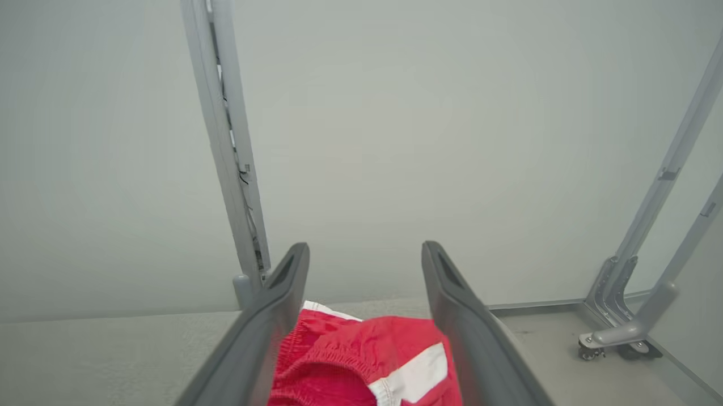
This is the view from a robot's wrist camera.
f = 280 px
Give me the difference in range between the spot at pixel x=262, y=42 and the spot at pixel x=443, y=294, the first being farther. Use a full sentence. The spot at pixel x=262, y=42 sits deeper in the scene than the spot at pixel x=443, y=294, by 38.7 cm.
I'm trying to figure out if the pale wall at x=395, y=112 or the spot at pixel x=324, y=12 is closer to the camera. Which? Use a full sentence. Comparing how far the pale wall at x=395, y=112 and the spot at pixel x=324, y=12 are from the camera, the nearer is the spot at pixel x=324, y=12.
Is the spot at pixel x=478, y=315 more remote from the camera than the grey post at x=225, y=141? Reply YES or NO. NO.
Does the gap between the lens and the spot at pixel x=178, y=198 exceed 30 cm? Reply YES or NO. YES.
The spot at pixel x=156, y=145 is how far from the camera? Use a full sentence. Judging by eye, the spot at pixel x=156, y=145 is 51.2 cm from the camera.
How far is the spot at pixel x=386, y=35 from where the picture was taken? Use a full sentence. The spot at pixel x=386, y=35 lies at roughly 47.1 cm from the camera.
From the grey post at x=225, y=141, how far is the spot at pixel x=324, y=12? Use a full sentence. The real-world distance between the grey post at x=225, y=141 and the spot at pixel x=324, y=12 is approximately 27.8 cm.
